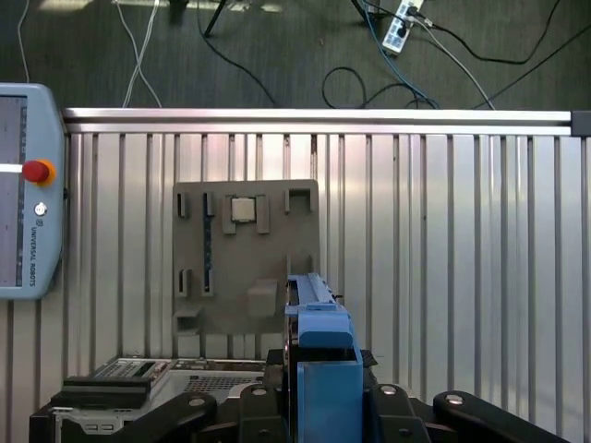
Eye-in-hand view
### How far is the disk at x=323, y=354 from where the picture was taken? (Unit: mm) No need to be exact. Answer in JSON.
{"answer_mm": 127}

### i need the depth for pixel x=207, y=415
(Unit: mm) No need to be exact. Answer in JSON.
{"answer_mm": 102}

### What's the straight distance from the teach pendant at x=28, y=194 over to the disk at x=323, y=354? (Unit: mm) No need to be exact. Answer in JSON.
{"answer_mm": 530}

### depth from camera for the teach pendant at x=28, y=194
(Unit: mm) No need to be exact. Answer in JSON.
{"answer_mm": 494}

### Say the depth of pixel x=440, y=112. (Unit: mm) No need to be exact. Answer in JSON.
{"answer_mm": 535}

